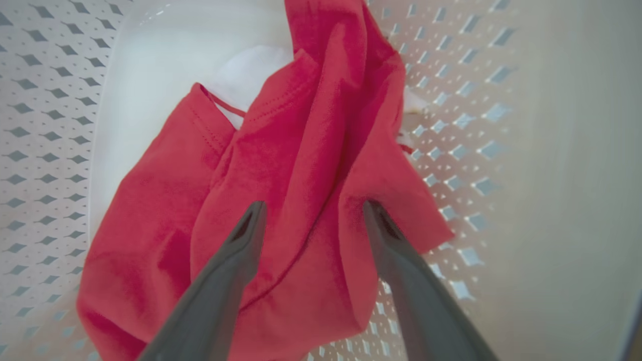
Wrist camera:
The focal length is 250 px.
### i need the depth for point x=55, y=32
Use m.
Maybe 0.114 meters.

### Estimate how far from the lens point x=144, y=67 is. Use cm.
Estimated at 16.8 centimeters.

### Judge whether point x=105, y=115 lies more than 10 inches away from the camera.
no

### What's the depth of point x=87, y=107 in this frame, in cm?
Close to 15.3 centimeters.

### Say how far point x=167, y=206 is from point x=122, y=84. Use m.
It comes to 0.093 meters.

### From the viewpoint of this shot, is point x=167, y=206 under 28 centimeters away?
yes

